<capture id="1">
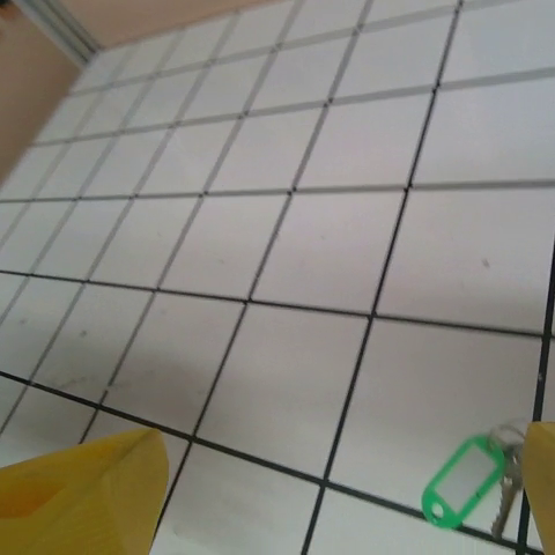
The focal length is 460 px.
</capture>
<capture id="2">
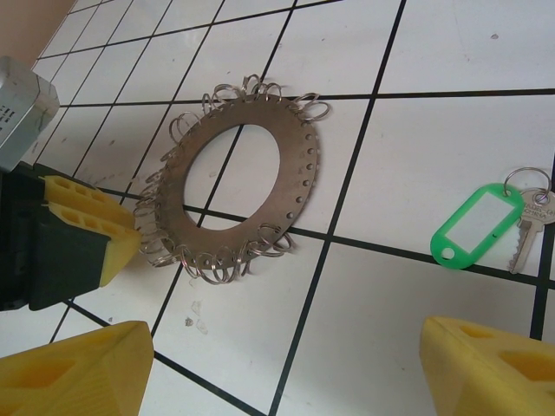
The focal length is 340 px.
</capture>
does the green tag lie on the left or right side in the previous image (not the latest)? Right.
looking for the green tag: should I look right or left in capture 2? Right.
